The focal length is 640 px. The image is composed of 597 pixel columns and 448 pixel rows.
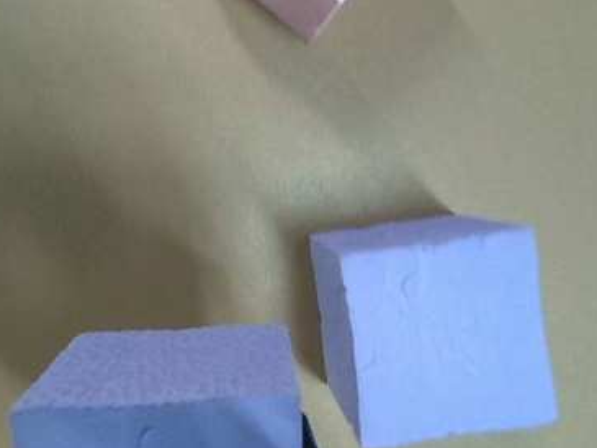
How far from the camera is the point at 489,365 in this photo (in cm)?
19.6

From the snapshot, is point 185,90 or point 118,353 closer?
point 118,353

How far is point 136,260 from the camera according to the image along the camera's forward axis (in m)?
0.234

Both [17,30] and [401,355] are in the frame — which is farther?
[17,30]

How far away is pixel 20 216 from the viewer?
227mm

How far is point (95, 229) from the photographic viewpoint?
23.1cm

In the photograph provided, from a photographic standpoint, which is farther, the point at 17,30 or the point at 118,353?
the point at 17,30

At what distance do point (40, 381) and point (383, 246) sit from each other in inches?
4.28

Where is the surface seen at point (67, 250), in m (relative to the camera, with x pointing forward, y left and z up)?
(0.230, 0.087, -0.010)

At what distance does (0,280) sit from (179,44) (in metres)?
0.111

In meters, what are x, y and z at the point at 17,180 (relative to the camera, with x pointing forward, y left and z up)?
(0.226, 0.105, 0.016)

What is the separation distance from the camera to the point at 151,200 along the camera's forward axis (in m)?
0.233

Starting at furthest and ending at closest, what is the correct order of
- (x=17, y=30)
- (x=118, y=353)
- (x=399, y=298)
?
(x=17, y=30)
(x=399, y=298)
(x=118, y=353)

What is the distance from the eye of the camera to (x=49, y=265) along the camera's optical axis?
0.229m

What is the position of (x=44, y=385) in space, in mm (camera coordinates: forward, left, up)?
(128, 53, -34)

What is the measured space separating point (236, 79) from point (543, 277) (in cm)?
14.0

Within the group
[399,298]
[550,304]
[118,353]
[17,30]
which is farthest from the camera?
[550,304]

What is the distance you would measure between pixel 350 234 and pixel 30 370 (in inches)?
5.14

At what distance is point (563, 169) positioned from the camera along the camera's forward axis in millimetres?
254

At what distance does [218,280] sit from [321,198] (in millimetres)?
50

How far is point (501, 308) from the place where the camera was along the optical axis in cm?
19.5

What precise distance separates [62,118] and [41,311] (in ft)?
0.241

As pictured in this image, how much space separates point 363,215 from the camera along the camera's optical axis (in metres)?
0.245
